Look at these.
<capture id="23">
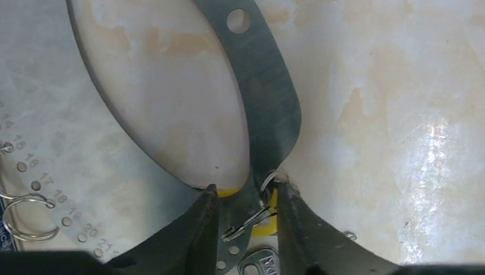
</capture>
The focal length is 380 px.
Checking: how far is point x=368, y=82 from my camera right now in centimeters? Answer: 15
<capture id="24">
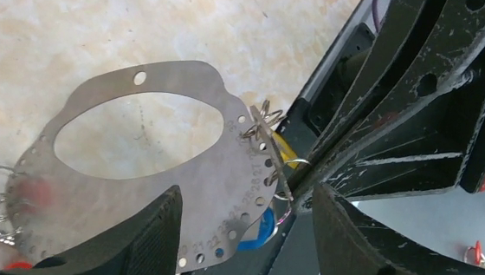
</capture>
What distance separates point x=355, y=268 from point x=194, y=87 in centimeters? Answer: 14
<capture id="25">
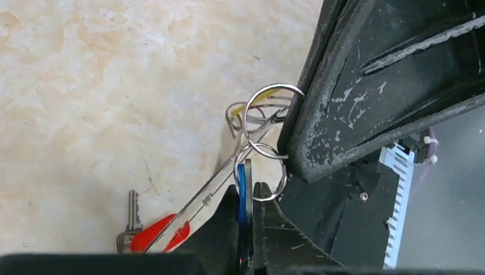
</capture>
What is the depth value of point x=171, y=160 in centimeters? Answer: 31
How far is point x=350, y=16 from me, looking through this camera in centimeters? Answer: 11
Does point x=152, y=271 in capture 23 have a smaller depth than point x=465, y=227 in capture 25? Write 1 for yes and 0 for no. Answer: 1
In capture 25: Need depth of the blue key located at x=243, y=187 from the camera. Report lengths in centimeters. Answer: 12
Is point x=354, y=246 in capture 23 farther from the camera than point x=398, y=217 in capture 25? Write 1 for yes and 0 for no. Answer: 0
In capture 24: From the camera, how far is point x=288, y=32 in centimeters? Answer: 42
